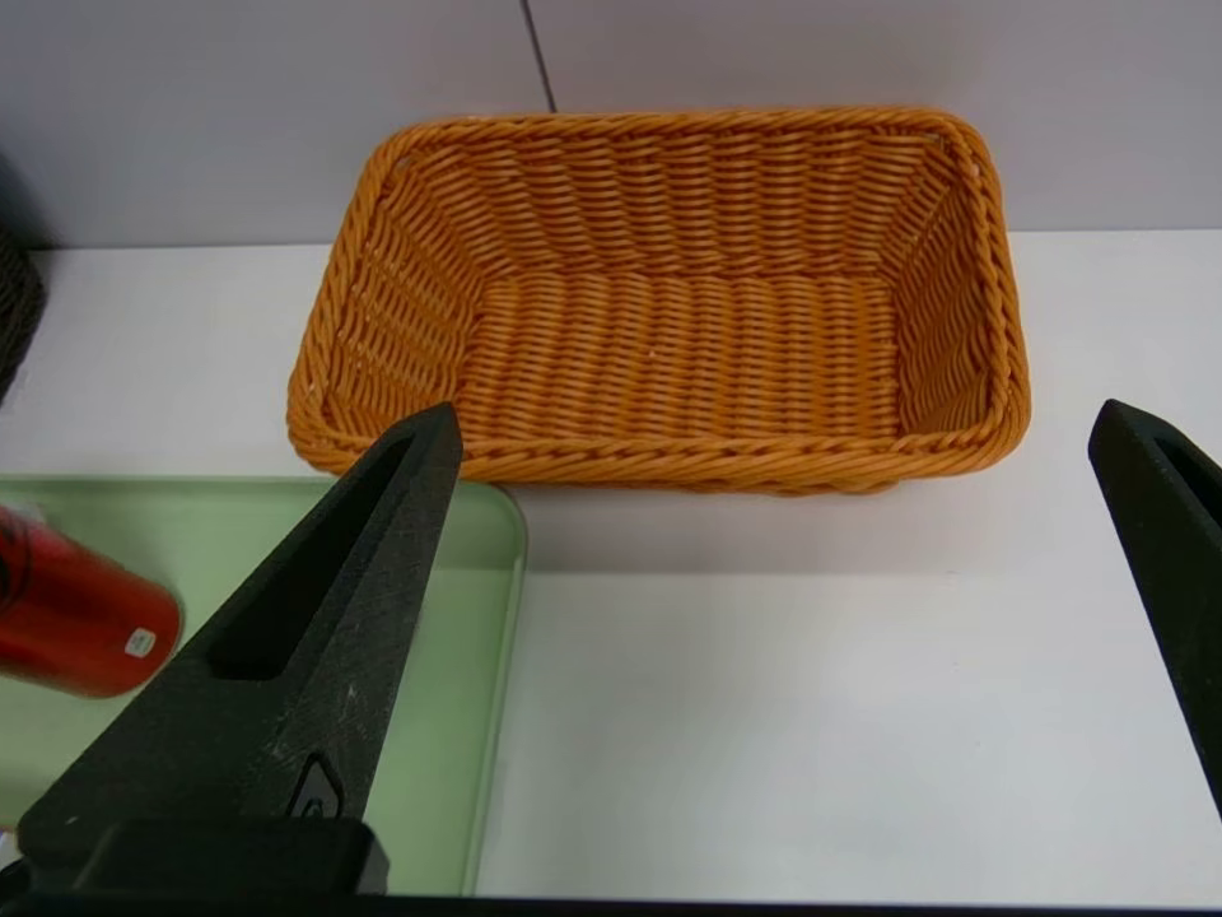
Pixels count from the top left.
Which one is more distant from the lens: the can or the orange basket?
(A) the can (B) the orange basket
(B) the orange basket
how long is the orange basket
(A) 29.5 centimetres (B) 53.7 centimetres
(A) 29.5 centimetres
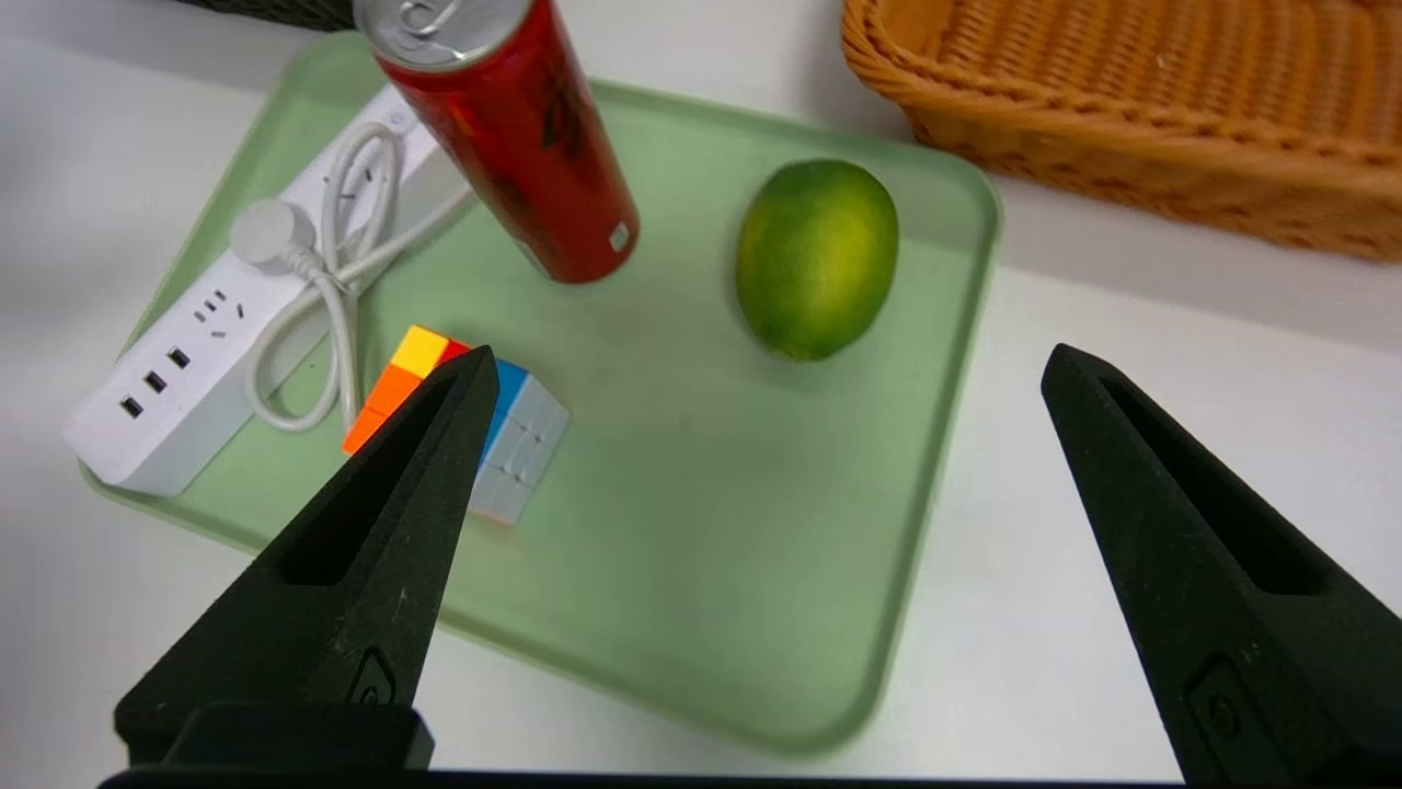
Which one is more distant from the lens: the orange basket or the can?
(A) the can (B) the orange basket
(B) the orange basket
